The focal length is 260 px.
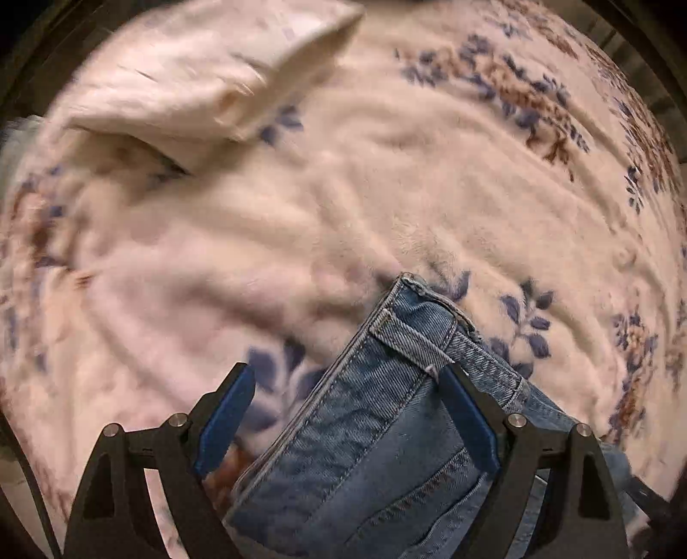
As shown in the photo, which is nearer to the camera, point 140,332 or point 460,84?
point 140,332

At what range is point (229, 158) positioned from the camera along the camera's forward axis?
127mm

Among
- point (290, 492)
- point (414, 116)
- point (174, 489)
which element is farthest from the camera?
point (414, 116)

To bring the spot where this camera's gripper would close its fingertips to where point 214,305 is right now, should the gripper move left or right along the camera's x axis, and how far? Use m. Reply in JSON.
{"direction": "left", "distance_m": 0.063}

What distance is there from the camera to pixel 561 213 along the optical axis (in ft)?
0.489

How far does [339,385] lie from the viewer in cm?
11.4

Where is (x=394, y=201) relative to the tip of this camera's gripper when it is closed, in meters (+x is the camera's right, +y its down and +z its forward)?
(0.026, -0.083, 0.001)

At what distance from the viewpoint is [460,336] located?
0.120 meters

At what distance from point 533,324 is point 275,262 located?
0.156 m

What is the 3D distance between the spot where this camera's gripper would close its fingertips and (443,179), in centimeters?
11.6

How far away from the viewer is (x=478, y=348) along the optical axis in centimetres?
12.0

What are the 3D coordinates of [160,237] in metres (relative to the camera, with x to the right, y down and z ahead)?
(-0.102, -0.031, 0.116)

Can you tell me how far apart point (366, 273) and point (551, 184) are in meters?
0.176

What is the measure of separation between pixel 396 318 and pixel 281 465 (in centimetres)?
9.0

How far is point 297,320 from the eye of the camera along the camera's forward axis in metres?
0.120

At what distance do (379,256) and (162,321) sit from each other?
0.116 metres

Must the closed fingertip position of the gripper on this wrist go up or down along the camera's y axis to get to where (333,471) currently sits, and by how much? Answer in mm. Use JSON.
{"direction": "down", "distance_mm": 50}

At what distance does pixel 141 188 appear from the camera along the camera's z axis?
0.119 metres

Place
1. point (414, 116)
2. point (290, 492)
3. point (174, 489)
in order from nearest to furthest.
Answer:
1. point (174, 489)
2. point (290, 492)
3. point (414, 116)

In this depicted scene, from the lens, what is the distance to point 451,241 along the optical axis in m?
0.132

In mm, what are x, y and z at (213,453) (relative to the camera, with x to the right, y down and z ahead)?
(-41, 49, 62)

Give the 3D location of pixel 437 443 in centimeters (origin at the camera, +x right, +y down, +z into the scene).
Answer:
(4.7, 7.7, 11.5)

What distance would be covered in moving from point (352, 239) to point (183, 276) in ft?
0.288

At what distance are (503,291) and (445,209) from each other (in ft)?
0.191

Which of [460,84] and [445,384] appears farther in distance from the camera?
[460,84]
